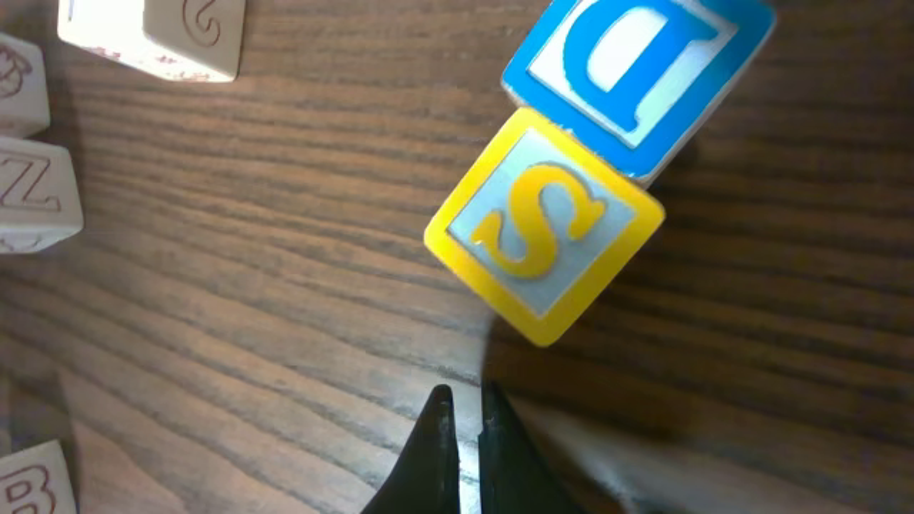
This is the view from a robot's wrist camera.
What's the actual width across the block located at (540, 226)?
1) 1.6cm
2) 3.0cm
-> 2) 3.0cm
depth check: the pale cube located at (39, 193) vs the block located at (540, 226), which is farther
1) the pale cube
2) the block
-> 1) the pale cube
